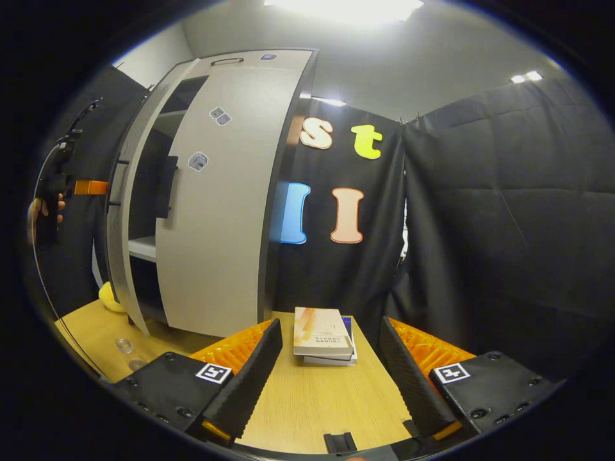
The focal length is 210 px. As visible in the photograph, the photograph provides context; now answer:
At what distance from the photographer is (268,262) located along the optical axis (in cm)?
44.3

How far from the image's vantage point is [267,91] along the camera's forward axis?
0.359 meters

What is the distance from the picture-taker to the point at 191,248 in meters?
0.384

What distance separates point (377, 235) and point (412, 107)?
1.041 m

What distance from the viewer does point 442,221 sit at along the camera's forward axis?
712mm

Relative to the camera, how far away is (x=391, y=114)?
1096 millimetres

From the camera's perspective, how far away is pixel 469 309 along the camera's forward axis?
49.9 cm

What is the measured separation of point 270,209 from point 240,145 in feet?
0.554

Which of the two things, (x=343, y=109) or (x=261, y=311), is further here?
(x=343, y=109)

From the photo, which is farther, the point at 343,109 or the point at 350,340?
the point at 343,109

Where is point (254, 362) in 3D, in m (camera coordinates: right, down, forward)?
(-0.032, 0.080, 0.086)

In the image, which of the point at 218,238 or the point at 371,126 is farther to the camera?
the point at 371,126

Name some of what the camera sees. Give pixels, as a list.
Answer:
- wooden table (318, 410)

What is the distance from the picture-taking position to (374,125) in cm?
102.6

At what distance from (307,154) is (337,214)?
361 mm

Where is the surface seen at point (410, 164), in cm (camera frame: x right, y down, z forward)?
(54.6, -41.5, 95.0)

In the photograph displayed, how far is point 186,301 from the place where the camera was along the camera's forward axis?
399mm

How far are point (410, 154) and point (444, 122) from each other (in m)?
0.299
